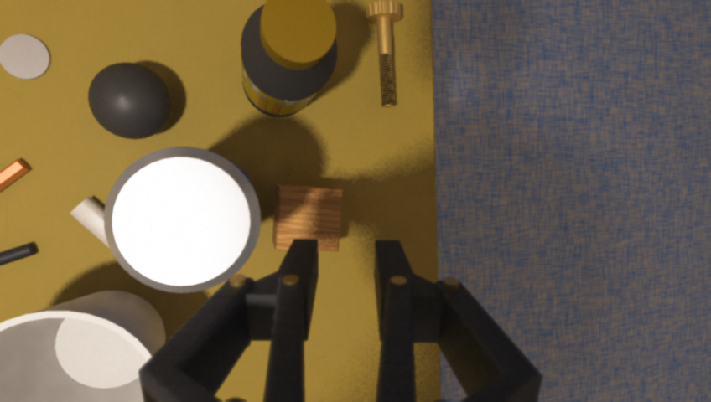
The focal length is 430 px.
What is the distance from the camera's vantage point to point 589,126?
1235mm

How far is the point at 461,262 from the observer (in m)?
1.165

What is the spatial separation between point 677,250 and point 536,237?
0.519m

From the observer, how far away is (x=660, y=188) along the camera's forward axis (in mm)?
1313

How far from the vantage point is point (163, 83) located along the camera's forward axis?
24.3cm

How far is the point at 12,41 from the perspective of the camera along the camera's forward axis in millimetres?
245

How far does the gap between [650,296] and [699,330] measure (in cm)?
24.4

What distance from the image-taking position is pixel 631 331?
4.350 feet

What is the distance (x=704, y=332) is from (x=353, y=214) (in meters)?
1.636

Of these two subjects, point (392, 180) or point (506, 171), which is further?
point (506, 171)

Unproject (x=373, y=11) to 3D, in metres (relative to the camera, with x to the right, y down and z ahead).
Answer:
(0.012, -0.123, 0.278)

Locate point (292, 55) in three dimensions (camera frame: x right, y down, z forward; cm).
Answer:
(-2.5, -5.8, 17.1)

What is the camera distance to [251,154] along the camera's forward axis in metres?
0.284

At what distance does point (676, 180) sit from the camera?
1.327 m

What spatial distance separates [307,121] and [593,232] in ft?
4.024

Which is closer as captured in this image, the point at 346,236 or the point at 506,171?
the point at 346,236

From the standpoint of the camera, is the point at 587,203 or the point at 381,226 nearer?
the point at 381,226
